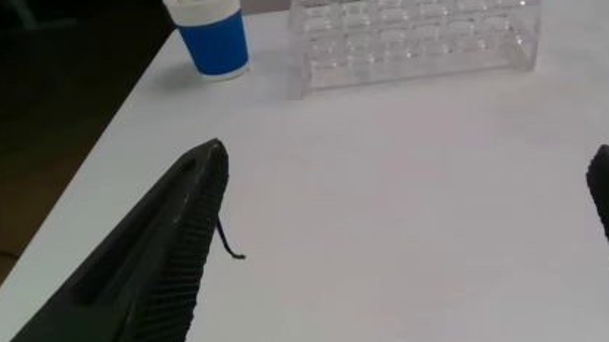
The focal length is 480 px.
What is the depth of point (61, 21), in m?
3.083
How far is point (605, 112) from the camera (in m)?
0.408
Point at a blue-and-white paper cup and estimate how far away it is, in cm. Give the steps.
Position in the image: (205, 19)
Endpoints: (201, 1), (213, 80)
Apparent size = sqrt((213 - 201)**2 + (80 - 1)**2) = 80 px
Real size ~ 8.5 cm
Distance = focal length * real size / apparent size = 480 * 8.5 / 80 = 51.0 cm
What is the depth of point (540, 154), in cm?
37.6
